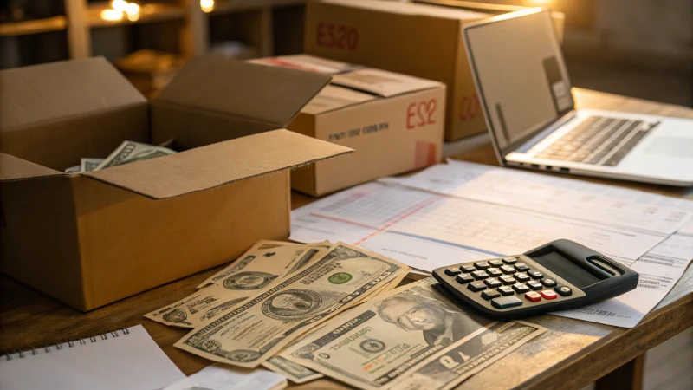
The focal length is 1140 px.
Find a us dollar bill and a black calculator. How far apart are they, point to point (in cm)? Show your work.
Us dollar bill: at (291, 307), depth ≈ 80.9 cm
Black calculator: at (537, 281), depth ≈ 82.0 cm
Difference in the image plane ≈ 17.7 cm
Depth difference = 82.0 − 80.9 = 1.1 cm
Straight-line distance = √(difference in the image plane² + depth difference²) = √(17.7² + 1.1²) = 17.7 cm
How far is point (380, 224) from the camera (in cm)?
97.6
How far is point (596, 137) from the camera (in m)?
1.209
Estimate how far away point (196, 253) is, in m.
0.869
